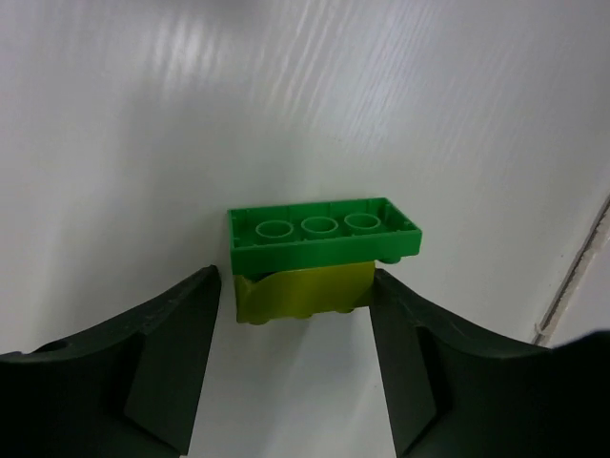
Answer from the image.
How far back from the lens is the surface at (372, 197) in cm? Leave out the unit.
16.1
I want to know how far the surface at (286, 112) is from the camera. Give it in cm. Leave out the unit.
14.1
What's the depth of the surface at (70, 293) in this frame in cm? Leave out the unit.
13.9
So how far away from us is the surface at (94, 72) in this picture in cm? Leave out the unit.
12.2
What depth would a depth sensor at the camera report for the surface at (335, 226) in cm? Leave out the unit.
13.3
Give me the depth of the surface at (286, 52). Give it in cm. Leave out the unit.
13.5
Distance from the surface at (94, 72) to the surface at (335, 226) in cm? Leave out the unit.
9.6
Camera distance of the surface at (194, 189) in cm? Leave out the unit.
14.1
